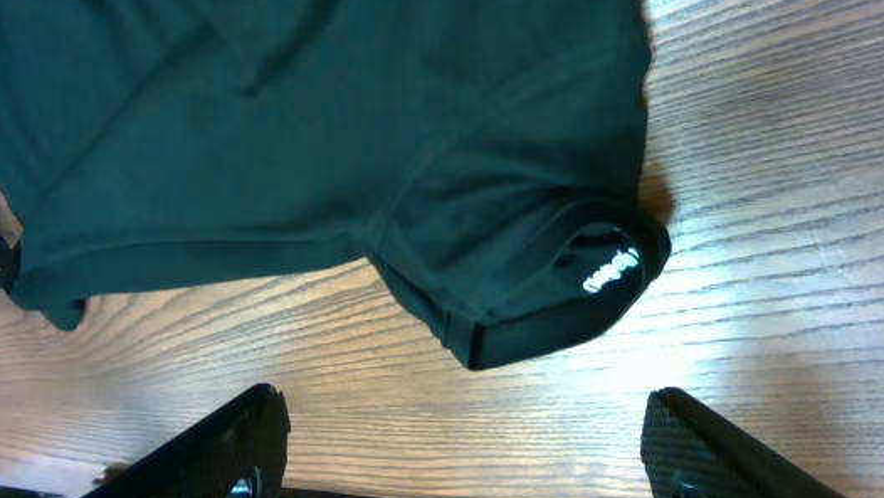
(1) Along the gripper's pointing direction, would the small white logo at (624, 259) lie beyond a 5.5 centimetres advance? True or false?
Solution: true
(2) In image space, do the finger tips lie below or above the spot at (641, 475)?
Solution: above
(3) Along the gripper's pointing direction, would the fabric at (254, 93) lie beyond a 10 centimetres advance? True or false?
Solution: true
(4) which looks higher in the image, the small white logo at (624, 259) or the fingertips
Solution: the small white logo at (624, 259)
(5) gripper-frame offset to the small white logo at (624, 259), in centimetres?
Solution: right by 7 centimetres / down by 5 centimetres / forward by 14 centimetres
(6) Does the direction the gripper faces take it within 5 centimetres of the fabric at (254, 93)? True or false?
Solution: false
